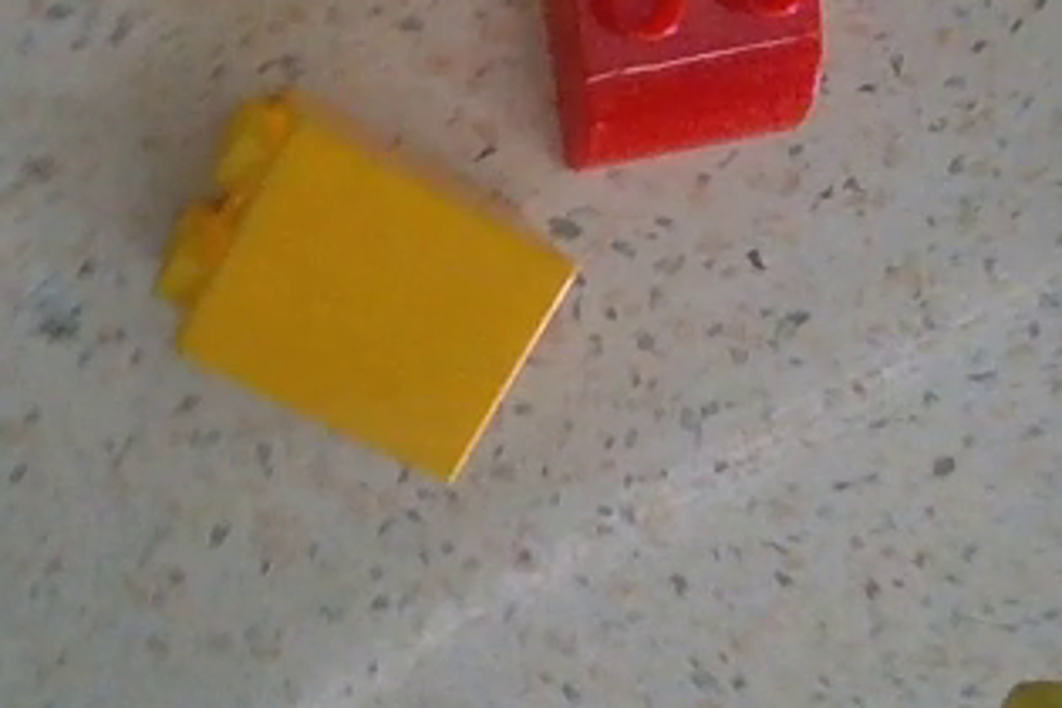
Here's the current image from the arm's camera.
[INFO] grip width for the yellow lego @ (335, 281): 0.04 meters
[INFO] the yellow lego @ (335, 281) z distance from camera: 0.15 meters
